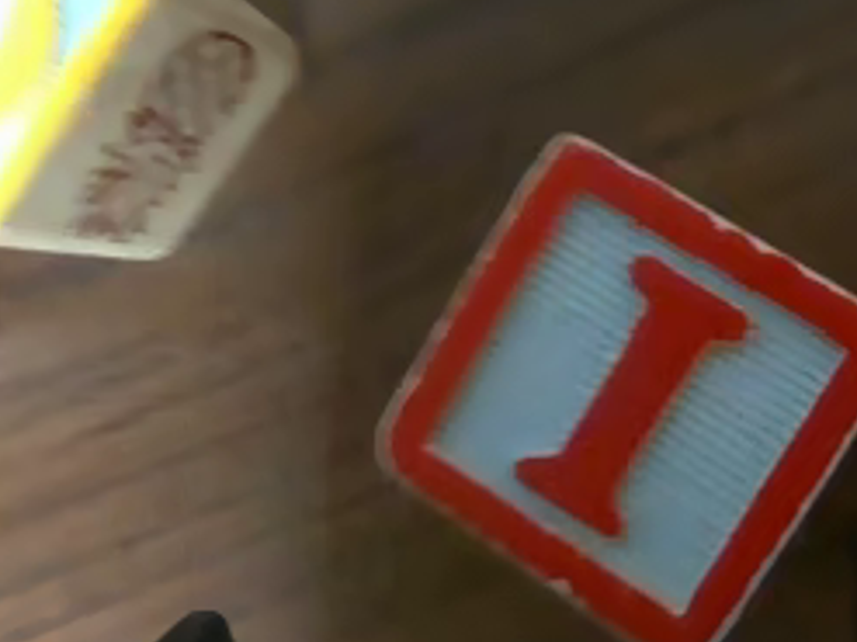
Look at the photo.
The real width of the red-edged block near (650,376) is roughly 30 millimeters.
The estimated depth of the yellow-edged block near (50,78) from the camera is 94 millimeters.
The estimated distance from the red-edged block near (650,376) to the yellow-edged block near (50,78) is 56 millimeters.
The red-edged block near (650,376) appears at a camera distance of 82 millimeters.
